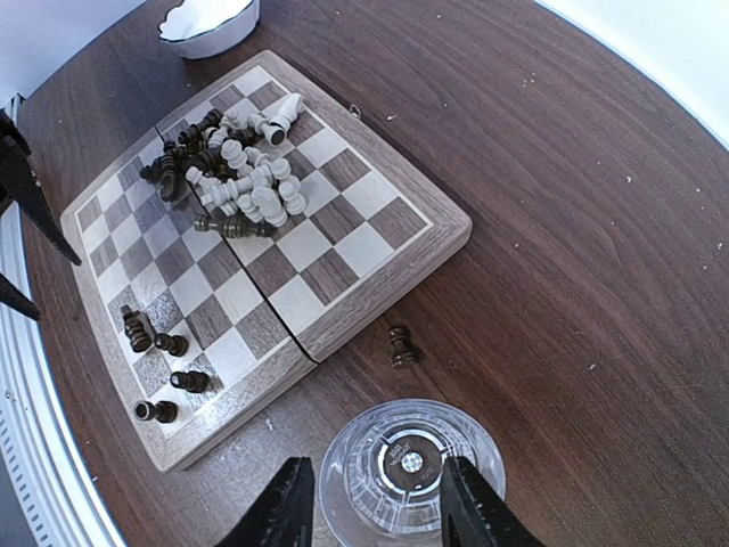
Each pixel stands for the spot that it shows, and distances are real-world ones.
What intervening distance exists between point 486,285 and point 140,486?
0.316m

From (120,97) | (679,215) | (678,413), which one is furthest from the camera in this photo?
(120,97)

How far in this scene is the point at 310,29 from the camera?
15.59 inches

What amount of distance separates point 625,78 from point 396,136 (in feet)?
0.923

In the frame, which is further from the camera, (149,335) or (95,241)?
(95,241)

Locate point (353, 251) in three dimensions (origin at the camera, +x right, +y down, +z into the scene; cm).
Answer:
(-1.1, -1.3, 26.2)

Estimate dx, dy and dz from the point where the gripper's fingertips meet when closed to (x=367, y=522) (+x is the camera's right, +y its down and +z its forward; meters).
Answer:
(-0.003, 0.066, 0.067)

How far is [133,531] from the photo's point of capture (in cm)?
22.6

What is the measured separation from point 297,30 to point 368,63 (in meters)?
0.119

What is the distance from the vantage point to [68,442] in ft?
0.840

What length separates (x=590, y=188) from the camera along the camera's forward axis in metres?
0.288

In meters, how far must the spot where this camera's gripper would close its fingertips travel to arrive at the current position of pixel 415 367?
0.167

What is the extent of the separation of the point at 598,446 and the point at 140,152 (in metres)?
0.467

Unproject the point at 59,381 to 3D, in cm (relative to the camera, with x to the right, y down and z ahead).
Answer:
(-29.9, 10.6, 27.8)

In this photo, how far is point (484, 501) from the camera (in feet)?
0.225

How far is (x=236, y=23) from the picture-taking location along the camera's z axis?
0.369m

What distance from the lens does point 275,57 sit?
348mm

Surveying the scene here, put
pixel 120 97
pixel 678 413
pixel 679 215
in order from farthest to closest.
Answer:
pixel 120 97 → pixel 679 215 → pixel 678 413

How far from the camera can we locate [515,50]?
35.3 cm

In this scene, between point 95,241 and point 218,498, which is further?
point 95,241

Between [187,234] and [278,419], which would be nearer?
[278,419]

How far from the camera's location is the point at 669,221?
27.0cm

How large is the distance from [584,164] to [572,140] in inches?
1.07

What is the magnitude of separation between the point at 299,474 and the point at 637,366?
0.869ft

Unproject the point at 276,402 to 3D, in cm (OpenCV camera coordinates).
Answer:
(-6.6, 9.3, 25.7)

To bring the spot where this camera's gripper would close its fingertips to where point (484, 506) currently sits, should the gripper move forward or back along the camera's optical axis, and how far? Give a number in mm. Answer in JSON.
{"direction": "back", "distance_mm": 25}

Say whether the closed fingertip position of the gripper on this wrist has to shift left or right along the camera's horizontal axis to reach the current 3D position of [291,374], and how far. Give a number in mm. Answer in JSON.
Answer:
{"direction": "left", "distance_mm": 52}
